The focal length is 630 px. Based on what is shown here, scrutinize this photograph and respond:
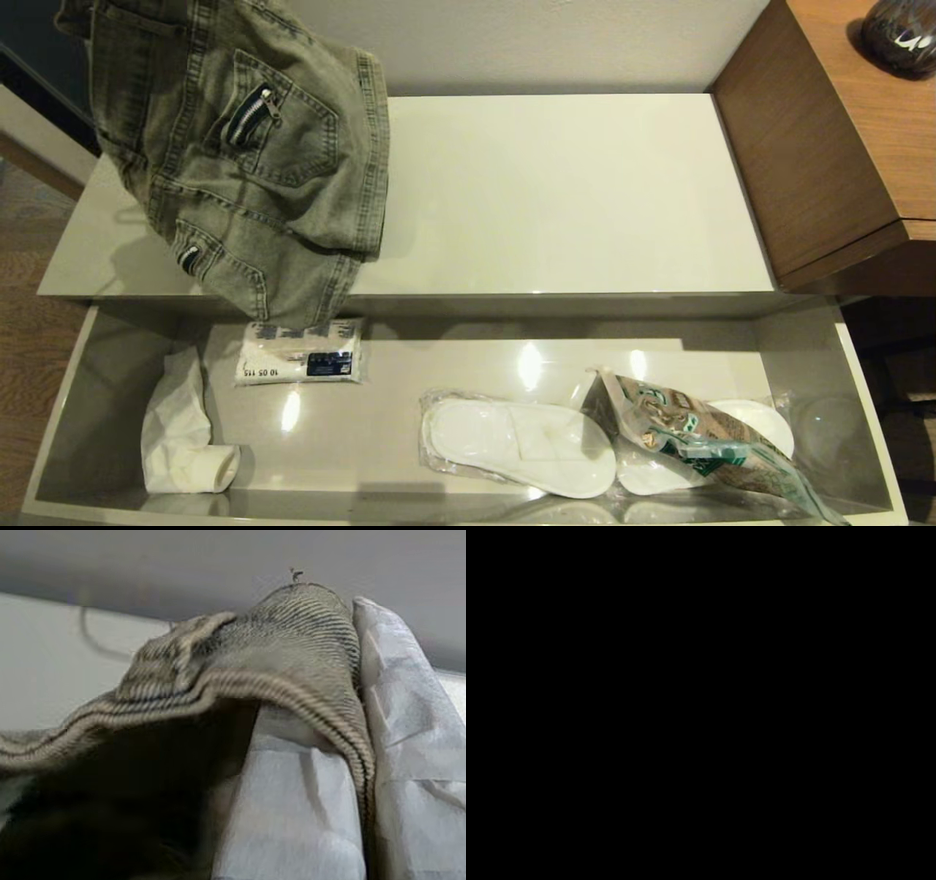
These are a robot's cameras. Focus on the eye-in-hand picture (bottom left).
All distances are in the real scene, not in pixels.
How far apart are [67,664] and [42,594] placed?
0.054m

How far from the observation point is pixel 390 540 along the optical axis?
371 mm

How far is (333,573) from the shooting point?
1.318 feet

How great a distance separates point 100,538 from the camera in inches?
15.17

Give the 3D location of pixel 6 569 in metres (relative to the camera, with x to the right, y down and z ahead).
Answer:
(-0.147, -0.089, 0.419)

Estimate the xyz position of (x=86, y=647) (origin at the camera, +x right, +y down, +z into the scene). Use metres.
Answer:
(-0.101, -0.040, 0.444)

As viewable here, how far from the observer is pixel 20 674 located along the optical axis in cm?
42.5

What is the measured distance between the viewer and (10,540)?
39.3cm

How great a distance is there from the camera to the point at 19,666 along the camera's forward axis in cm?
42.6

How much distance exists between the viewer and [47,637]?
438mm

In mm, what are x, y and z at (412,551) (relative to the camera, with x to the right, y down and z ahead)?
(112, -95, 379)

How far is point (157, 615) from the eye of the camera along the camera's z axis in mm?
464

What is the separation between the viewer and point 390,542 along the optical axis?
372 millimetres
